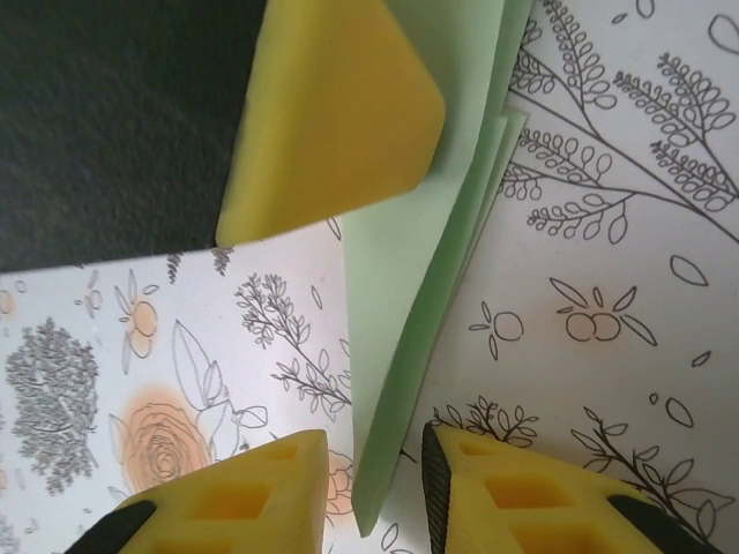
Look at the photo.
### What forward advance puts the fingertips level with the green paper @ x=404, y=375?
0.3 inches

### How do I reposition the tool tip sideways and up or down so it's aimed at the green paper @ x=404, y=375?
0.2 inches right, 0.5 inches up

